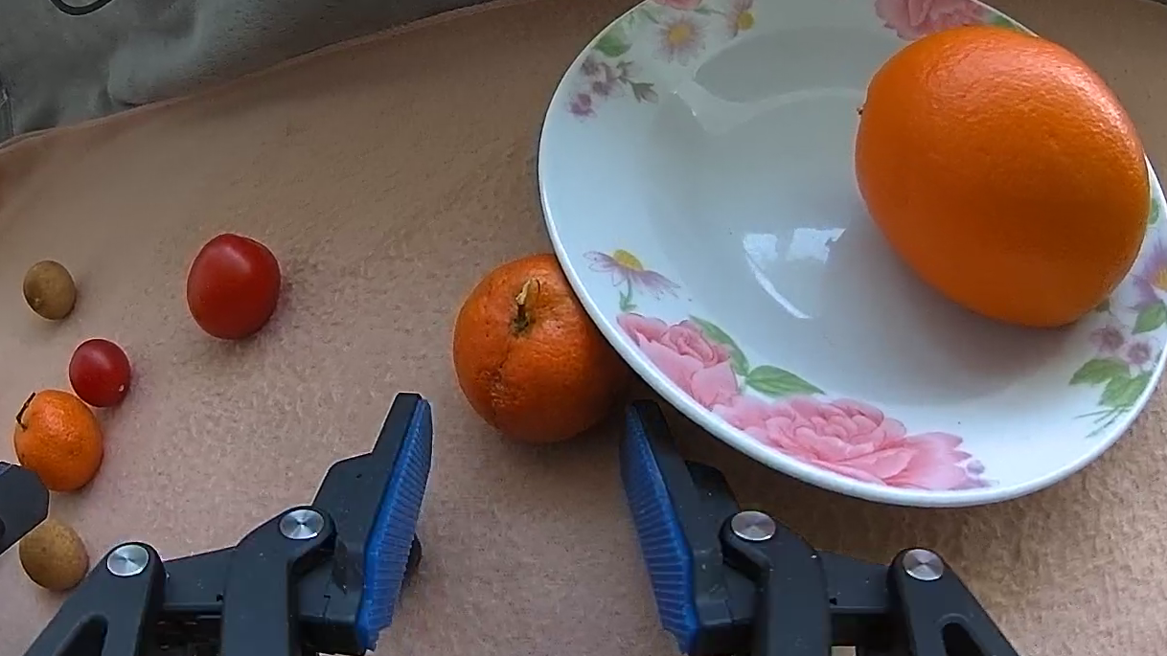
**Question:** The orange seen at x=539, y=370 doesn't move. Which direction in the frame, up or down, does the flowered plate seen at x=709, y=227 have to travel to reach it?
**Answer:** down

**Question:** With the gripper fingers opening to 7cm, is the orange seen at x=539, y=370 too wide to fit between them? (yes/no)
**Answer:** no

